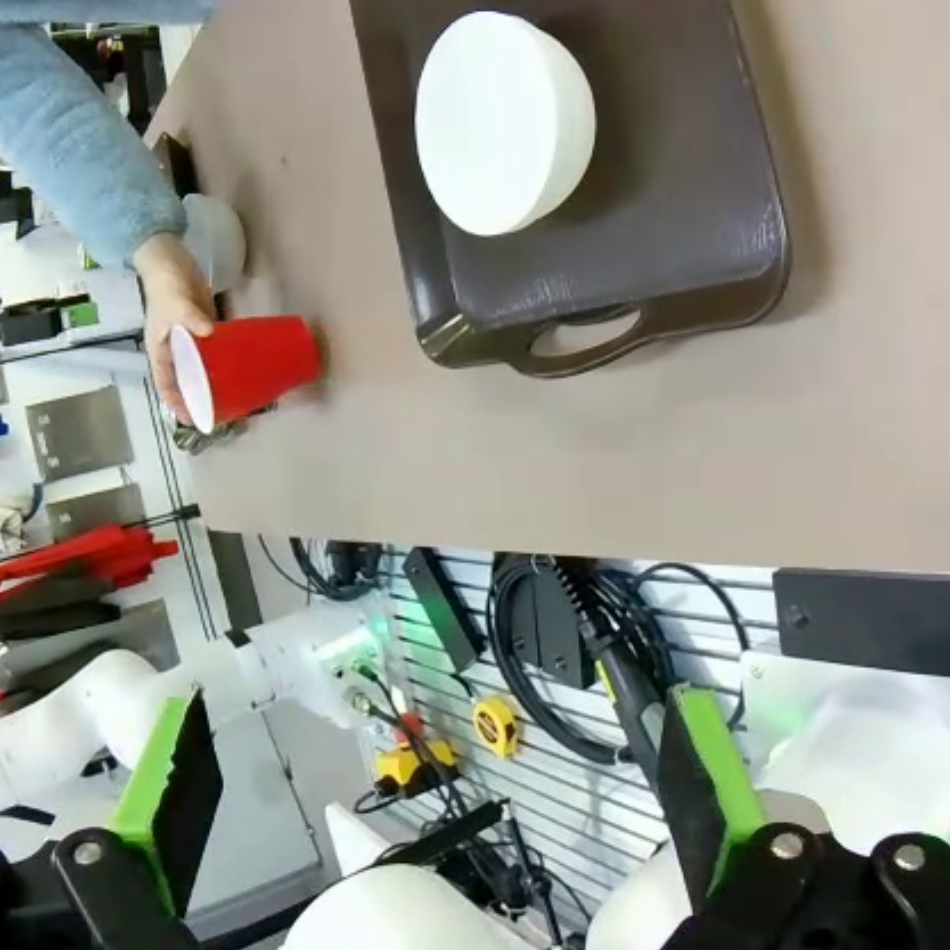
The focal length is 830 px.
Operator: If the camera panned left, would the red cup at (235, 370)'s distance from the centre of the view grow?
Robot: no
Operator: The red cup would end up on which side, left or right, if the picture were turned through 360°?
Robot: left
